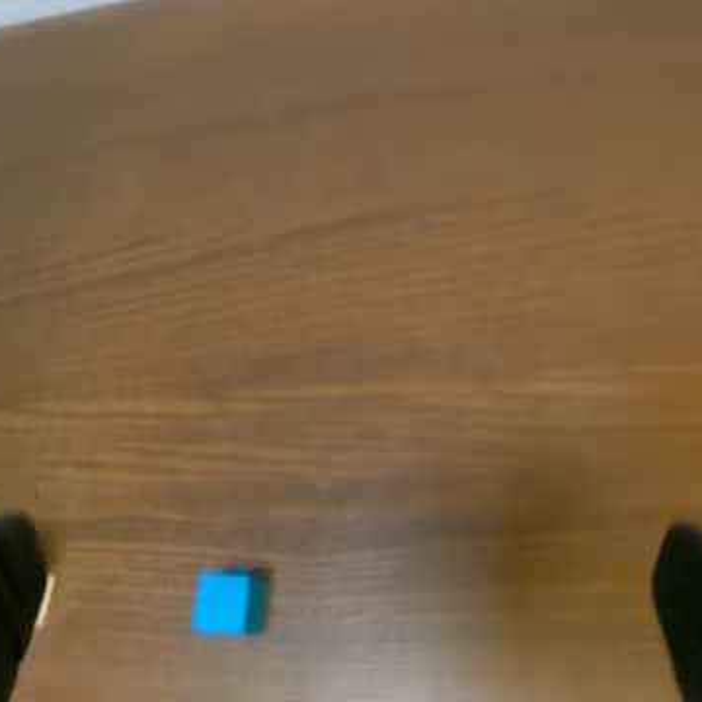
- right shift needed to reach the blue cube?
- No
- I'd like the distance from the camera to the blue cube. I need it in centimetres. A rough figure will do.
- Around 30cm
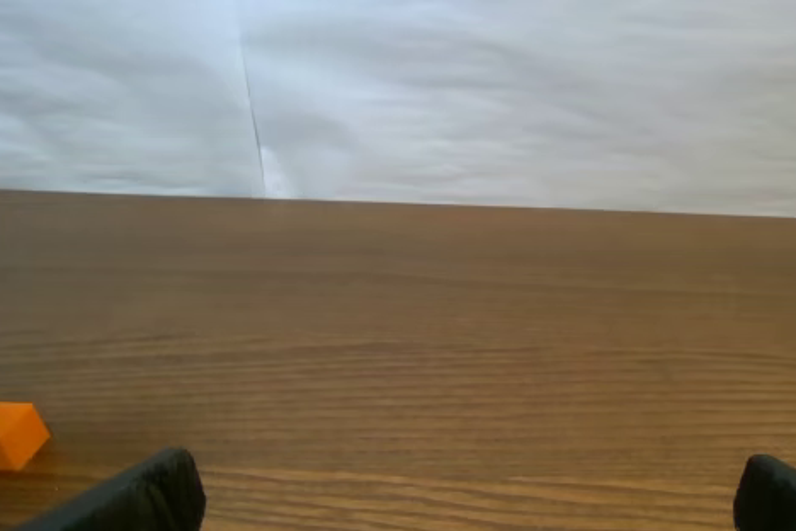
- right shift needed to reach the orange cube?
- No
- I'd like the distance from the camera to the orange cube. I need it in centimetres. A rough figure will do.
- Around 29cm
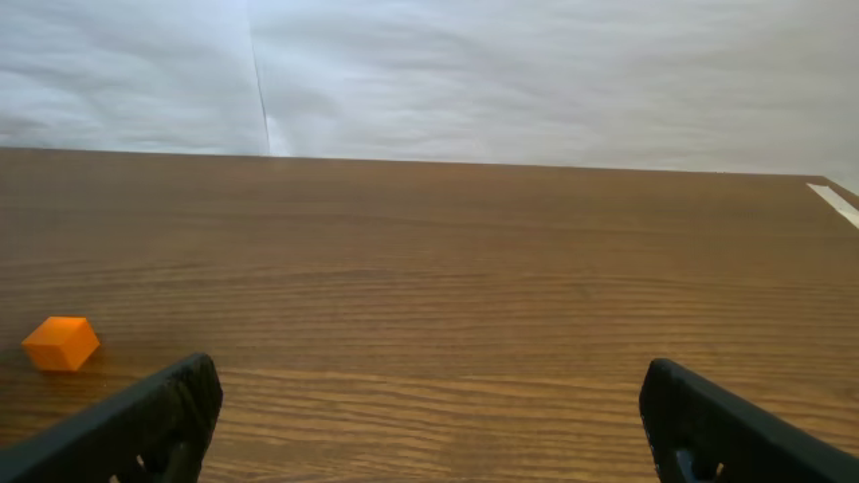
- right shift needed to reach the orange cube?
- No
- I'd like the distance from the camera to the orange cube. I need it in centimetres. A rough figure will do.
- Around 29cm
